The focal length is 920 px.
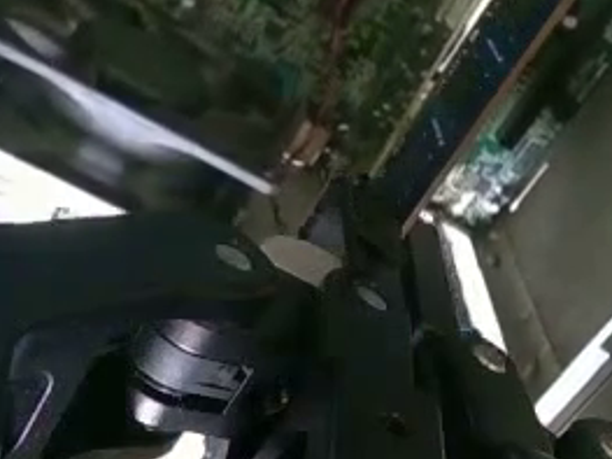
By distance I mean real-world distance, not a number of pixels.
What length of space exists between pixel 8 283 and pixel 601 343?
0.214 meters

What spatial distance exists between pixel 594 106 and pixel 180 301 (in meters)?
0.317

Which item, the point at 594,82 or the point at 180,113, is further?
the point at 594,82

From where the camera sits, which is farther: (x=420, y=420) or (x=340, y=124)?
(x=340, y=124)

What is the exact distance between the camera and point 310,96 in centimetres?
38.8

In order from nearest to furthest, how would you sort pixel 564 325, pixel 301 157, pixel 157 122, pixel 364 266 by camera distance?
pixel 364 266 < pixel 157 122 < pixel 564 325 < pixel 301 157

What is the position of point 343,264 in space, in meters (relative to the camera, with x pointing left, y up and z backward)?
(-0.005, -0.005, -0.132)

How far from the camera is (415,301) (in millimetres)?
132

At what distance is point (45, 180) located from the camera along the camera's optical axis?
23.2 cm

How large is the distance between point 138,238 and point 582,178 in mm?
294

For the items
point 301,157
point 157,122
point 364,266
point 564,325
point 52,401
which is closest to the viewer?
point 52,401

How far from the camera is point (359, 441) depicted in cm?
8.6

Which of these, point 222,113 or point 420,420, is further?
point 222,113

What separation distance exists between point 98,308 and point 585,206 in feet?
0.969

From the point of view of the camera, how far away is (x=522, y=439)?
0.348 ft

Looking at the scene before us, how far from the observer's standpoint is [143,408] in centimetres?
10.4

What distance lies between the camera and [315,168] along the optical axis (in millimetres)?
375

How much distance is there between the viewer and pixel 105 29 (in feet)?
0.928

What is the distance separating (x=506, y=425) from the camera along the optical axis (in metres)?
0.108

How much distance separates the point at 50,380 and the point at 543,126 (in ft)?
1.092

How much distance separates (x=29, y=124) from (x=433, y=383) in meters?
0.160

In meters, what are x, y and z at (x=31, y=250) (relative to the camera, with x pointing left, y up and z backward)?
(0.027, -0.002, -0.093)

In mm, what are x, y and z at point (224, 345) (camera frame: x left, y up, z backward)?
(9, -13, -105)
